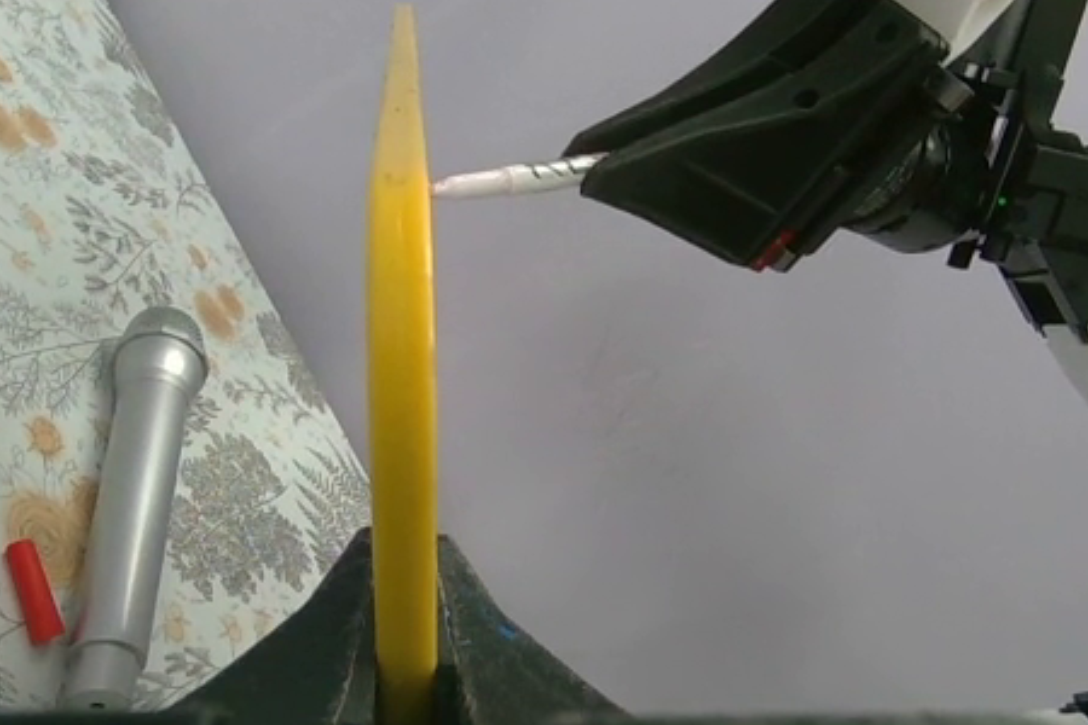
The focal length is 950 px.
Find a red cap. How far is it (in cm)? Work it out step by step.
Position in the image: (32, 590)
Opposite edges: (15, 543), (50, 641)
Size in the image = sqrt((50 - 15)^2 + (641 - 543)^2) = 104 px
Physical size: about 4.2 cm
Depth = focal length * physical size / size in the image = 950 * 4.2 / 104 = 38.4 cm
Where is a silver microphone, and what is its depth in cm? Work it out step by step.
Position in the image: (126, 513)
Opposite edges: (95, 505), (169, 517)
Size in the image = sqrt((169 - 95)^2 + (517 - 505)^2) = 75 px
Physical size: about 3.2 cm
Depth = focal length * physical size / size in the image = 950 * 3.2 / 75 = 40.5 cm
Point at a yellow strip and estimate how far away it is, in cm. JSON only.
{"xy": [402, 305], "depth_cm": 8.6}
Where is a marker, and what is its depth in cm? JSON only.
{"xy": [504, 180], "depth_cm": 31.6}
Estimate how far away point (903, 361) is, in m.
0.676
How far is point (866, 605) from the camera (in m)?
0.694
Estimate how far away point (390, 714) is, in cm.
9.2
